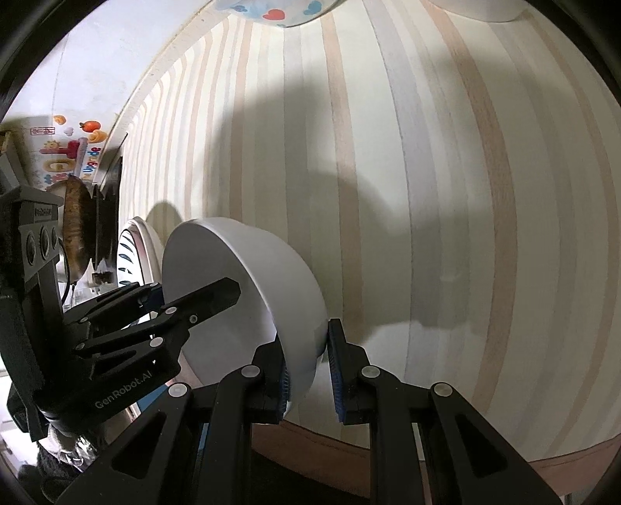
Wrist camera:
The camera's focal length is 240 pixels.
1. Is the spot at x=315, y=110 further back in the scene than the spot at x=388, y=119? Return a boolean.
true
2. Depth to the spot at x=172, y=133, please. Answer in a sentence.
It's 22.7 cm away.
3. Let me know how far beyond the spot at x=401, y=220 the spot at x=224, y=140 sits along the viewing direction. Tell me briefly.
6.4 cm behind.
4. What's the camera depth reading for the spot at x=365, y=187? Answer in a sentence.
It's roughly 11.8 cm from the lens.
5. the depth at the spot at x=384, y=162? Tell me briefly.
Roughly 11.1 cm from the viewpoint.
